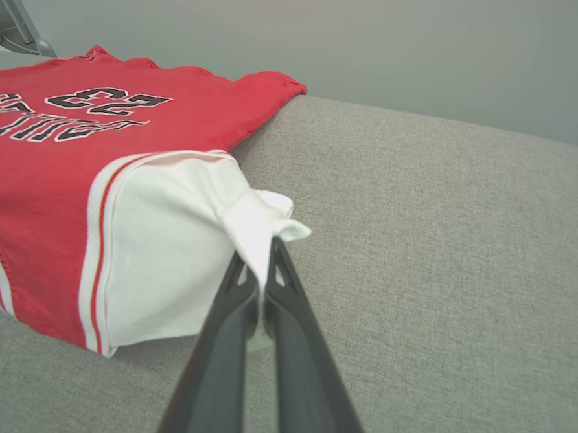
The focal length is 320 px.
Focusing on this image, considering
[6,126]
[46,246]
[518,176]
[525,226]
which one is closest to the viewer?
[46,246]

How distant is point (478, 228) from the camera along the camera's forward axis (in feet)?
0.866

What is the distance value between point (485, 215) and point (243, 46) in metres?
0.468

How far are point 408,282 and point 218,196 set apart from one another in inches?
6.29

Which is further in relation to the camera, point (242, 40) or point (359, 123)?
point (242, 40)

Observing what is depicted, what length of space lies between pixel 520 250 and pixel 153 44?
2.186ft

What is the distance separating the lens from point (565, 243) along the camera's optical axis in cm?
26.6

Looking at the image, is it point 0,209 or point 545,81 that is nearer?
point 0,209

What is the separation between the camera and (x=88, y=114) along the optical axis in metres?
0.256

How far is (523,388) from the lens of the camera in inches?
7.78

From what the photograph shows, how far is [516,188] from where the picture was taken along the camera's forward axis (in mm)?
298

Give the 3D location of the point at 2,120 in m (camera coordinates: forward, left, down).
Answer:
(0.213, 0.220, -0.074)

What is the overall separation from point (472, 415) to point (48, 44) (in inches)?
39.13

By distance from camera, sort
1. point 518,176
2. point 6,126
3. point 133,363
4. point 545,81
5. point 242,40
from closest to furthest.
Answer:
1. point 133,363
2. point 6,126
3. point 518,176
4. point 545,81
5. point 242,40

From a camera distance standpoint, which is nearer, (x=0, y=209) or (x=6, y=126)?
(x=0, y=209)

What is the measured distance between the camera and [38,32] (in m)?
0.662

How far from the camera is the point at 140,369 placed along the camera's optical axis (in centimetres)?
18.0

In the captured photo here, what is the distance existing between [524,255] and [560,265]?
0.027m

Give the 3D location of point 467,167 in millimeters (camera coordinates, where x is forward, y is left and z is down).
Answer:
(309, -163, -45)

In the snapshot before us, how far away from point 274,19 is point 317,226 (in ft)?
1.337

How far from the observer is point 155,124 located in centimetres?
25.0

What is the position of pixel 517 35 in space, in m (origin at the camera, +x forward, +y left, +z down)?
(0.428, -0.292, -0.233)

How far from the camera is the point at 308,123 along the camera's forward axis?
1.112ft
